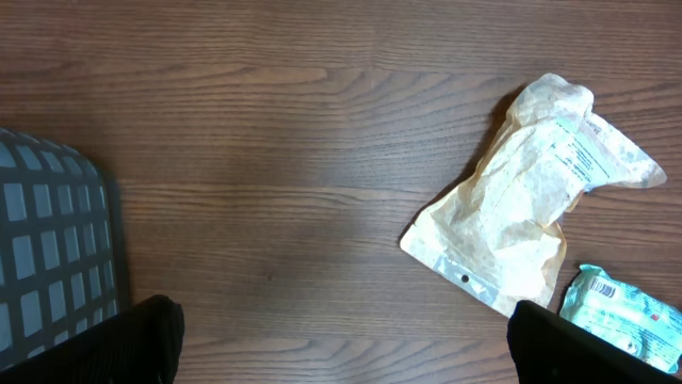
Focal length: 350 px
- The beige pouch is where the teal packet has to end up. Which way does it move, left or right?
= left
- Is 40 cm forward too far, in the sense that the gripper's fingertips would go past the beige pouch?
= Yes.
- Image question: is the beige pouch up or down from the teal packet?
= up
